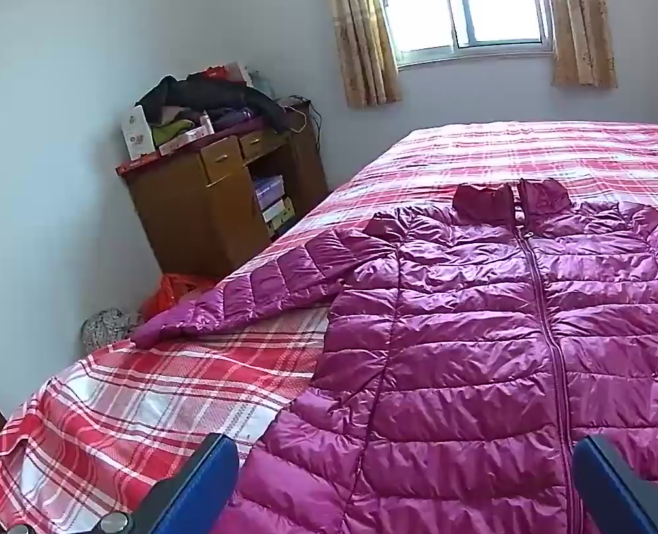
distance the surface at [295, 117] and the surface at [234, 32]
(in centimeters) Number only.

89.7

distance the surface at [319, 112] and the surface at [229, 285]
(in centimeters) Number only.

222.5

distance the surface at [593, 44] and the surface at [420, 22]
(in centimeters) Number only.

102.5

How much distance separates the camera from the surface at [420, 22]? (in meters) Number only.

2.106

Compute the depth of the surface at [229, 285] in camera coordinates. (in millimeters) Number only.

569

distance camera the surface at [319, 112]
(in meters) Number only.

2.530

